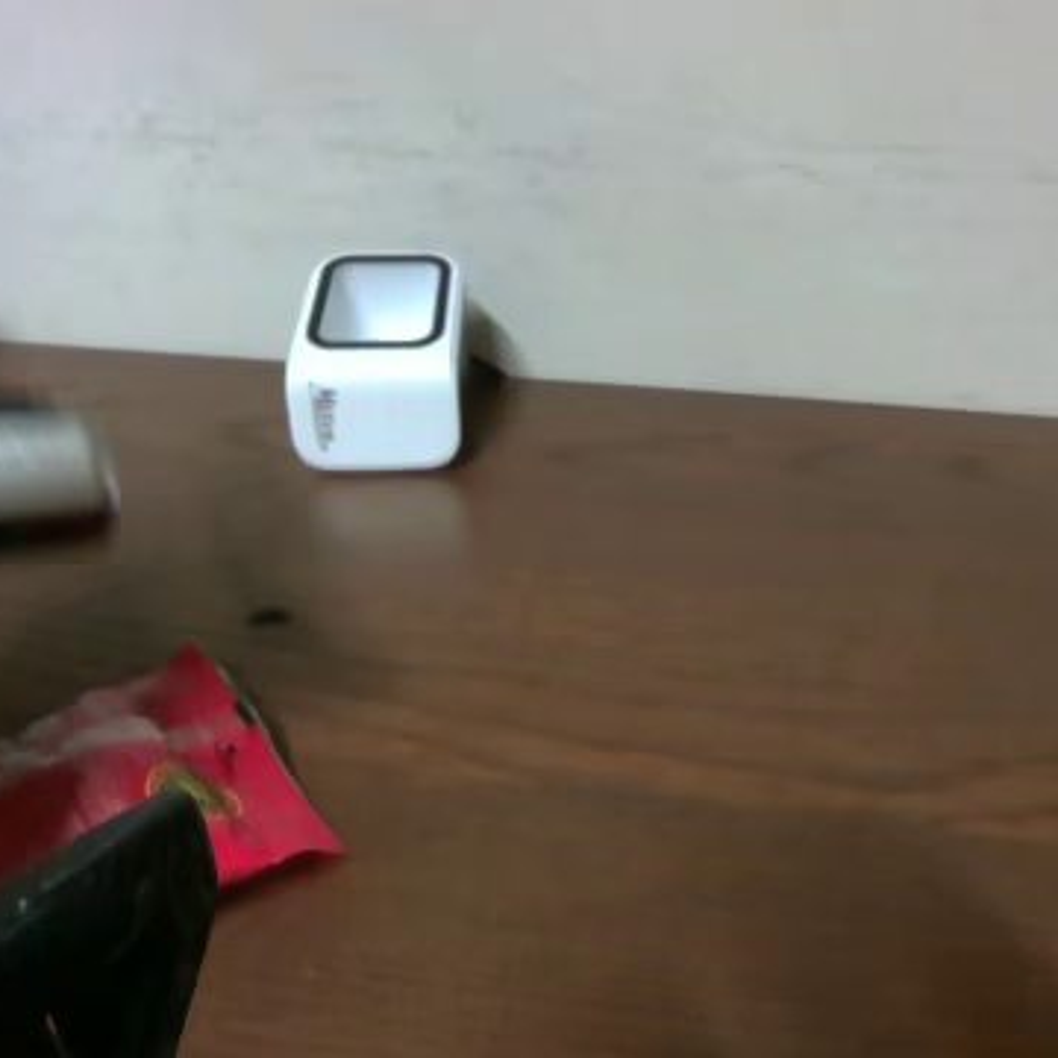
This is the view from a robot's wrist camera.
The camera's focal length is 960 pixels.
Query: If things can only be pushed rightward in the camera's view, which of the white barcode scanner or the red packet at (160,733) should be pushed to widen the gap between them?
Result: the white barcode scanner
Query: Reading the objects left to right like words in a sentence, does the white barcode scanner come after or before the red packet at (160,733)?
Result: after
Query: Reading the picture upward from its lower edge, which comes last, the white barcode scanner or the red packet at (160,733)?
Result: the white barcode scanner
